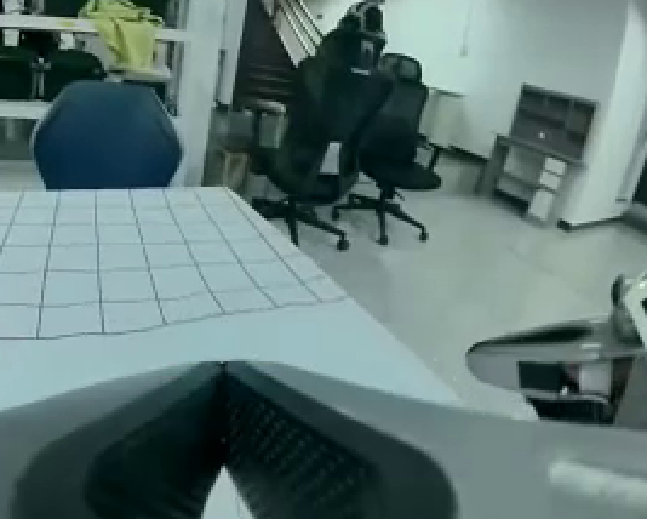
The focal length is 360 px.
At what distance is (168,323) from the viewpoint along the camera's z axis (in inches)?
15.04

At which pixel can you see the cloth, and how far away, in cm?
[127, 30], 111.7 cm

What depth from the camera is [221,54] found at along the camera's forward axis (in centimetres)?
350.0

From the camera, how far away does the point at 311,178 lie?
65.92 inches

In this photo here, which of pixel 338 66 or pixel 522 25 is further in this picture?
pixel 522 25

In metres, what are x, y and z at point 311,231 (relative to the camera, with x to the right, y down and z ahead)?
(-0.069, -0.165, 2.236)

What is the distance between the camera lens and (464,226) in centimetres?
299.5

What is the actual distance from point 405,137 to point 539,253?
1469mm

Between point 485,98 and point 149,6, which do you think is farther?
point 485,98

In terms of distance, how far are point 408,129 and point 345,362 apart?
2.329m

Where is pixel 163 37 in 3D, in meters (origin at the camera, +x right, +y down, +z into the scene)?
(-0.639, -0.935, 1.244)

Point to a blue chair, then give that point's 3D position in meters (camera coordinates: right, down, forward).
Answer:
[110, 139], at (-0.584, -0.324, 0.854)

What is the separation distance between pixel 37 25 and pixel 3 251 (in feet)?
4.109

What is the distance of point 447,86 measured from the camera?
4.315 meters

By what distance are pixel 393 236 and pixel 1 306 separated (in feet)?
7.691

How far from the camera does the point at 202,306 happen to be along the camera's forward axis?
1.388 feet

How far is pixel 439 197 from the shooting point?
3543 millimetres

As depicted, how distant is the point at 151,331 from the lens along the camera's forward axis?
36.4 cm

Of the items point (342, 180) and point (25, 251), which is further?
point (342, 180)
